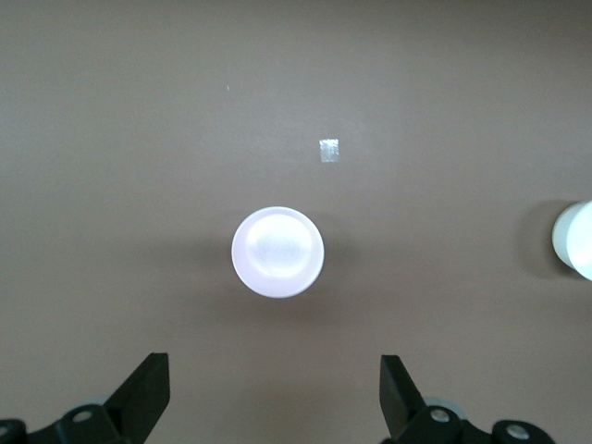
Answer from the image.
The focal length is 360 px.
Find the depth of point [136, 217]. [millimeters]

500 mm

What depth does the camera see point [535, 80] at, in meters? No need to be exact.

0.49 m

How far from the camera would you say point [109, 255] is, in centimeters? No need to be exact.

51 cm

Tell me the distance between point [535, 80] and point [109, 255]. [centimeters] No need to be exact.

64 cm

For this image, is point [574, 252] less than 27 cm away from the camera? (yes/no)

no

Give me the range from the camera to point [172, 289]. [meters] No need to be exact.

0.52 m

